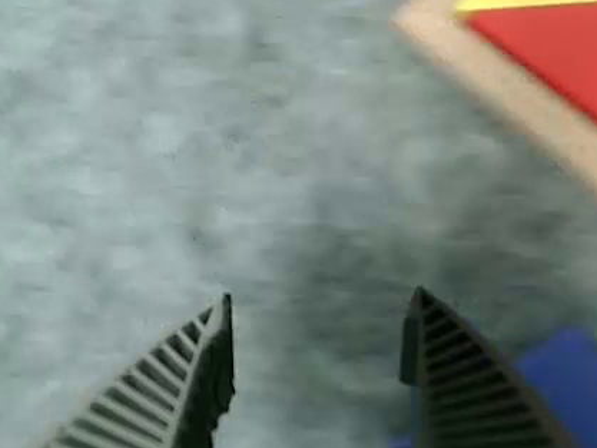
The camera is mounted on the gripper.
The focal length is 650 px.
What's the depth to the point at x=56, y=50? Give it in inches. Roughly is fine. 7 in
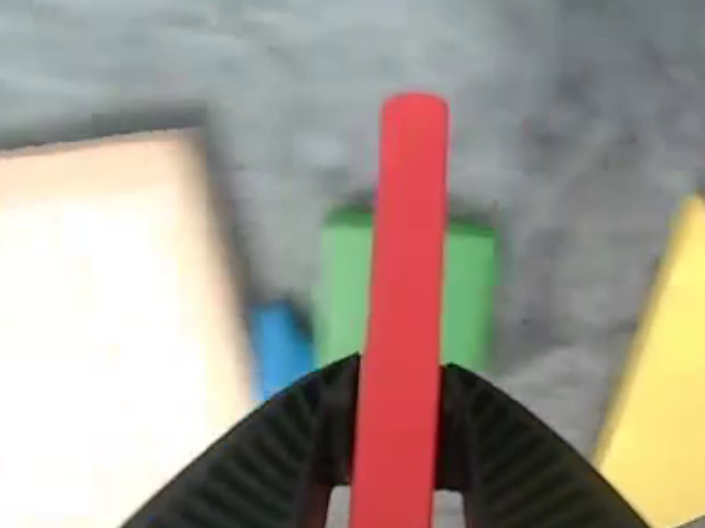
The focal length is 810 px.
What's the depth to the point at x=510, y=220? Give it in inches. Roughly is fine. 7 in
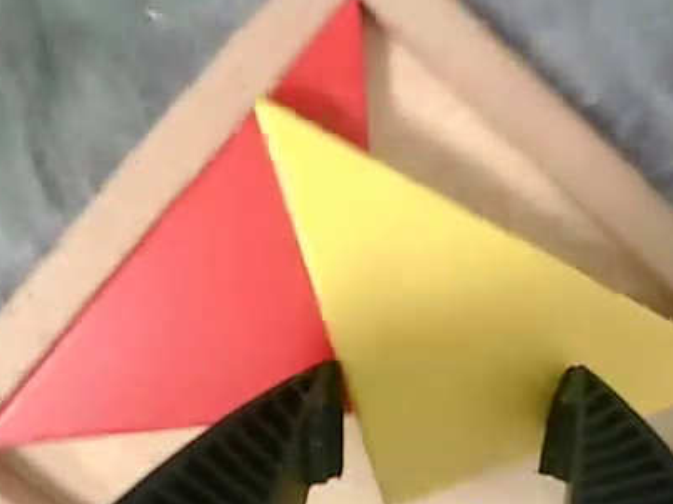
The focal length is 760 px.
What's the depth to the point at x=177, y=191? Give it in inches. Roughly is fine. 5 in
